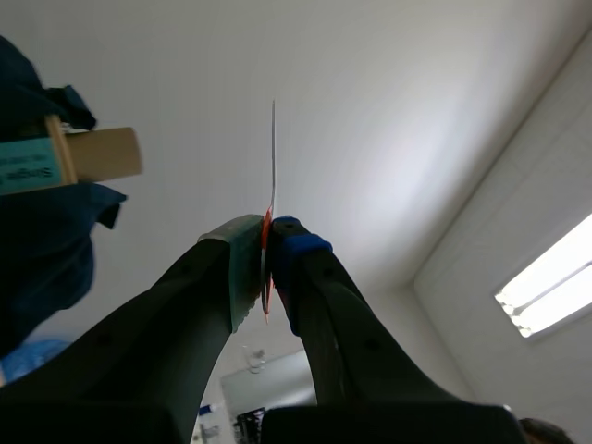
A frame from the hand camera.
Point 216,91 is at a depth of 1005 millimeters.
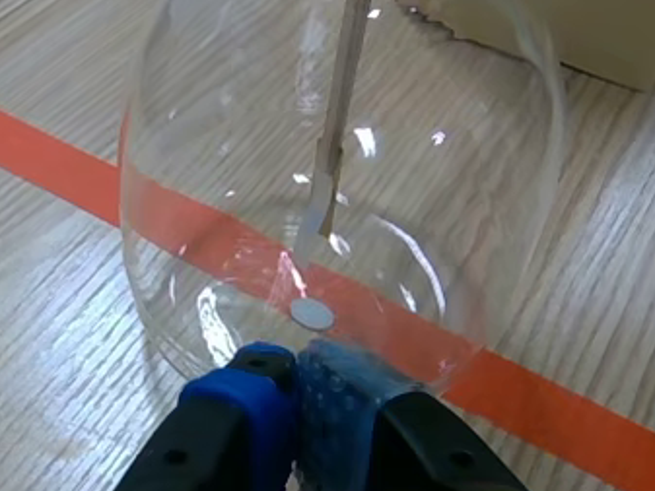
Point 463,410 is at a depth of 191 millimeters.
